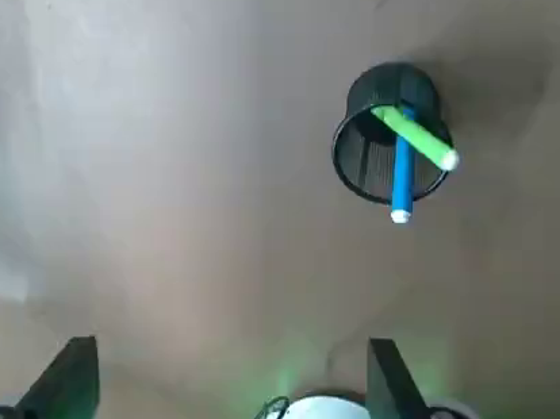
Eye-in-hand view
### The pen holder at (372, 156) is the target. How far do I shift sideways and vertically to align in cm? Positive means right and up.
+10.6, +2.6

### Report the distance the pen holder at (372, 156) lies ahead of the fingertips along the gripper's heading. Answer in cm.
32.9

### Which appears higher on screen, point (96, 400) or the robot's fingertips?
the robot's fingertips

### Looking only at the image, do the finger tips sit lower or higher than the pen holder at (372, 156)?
lower

